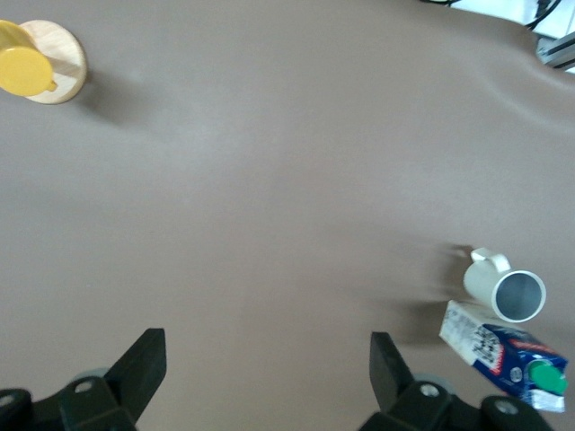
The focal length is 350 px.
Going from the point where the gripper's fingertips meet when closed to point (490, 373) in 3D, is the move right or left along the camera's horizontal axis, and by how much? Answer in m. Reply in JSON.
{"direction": "right", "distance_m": 0.298}

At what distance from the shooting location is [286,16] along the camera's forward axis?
0.575 meters

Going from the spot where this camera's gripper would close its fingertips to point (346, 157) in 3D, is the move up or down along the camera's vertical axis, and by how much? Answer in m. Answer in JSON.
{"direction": "up", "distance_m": 0.169}

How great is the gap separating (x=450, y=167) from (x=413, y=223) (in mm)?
116

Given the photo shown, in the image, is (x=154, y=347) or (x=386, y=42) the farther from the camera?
(x=386, y=42)

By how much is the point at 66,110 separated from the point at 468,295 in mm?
786

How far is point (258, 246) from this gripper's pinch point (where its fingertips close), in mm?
461

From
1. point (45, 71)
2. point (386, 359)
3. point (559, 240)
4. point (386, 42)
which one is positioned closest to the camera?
point (386, 359)

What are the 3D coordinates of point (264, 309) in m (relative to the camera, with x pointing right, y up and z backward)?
(-0.047, -0.165, -0.638)

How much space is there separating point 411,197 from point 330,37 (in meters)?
0.305

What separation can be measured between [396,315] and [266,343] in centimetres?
24.7

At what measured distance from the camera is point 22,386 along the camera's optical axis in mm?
655

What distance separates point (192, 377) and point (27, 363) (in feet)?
1.019

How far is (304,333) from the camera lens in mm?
644

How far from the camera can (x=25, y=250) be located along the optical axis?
2.038 ft

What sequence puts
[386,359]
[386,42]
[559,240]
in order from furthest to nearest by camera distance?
1. [559,240]
2. [386,42]
3. [386,359]

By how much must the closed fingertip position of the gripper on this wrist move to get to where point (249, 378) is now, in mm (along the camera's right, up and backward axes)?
(-67, -238, -491)

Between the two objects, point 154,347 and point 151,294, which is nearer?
point 154,347

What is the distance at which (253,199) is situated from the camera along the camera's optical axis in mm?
613

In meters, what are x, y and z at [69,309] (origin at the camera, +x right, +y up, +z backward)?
(-0.407, -0.166, -0.636)

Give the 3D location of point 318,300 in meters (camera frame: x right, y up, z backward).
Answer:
(0.051, -0.148, -0.636)

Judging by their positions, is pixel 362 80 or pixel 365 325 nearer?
pixel 362 80

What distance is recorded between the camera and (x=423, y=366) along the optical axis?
65.4 cm

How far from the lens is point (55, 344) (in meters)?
0.644

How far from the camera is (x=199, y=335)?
0.643 meters

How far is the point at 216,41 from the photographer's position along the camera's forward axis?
579 millimetres

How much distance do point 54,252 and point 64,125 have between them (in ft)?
0.745
